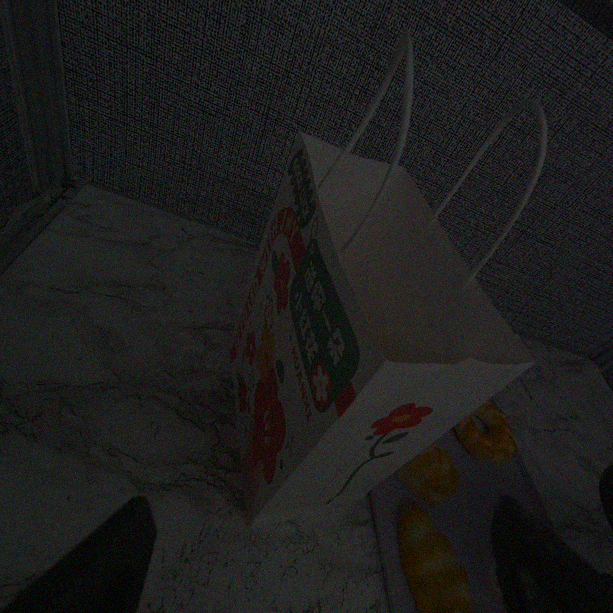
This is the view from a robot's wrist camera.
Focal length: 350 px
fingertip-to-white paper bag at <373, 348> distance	3 inches
